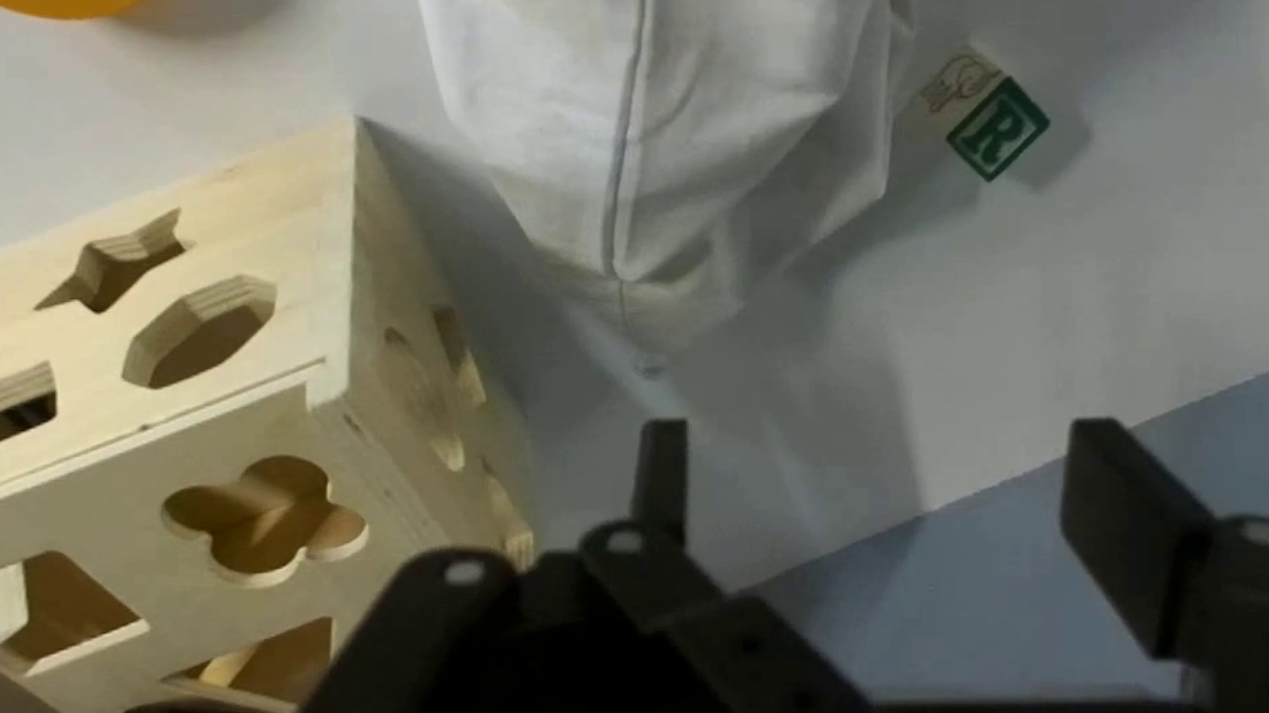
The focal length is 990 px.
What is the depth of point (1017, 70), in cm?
36.2
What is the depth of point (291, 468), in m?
0.26
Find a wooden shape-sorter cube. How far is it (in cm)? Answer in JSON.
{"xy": [279, 213], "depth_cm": 27.9}
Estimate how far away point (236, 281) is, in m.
0.26
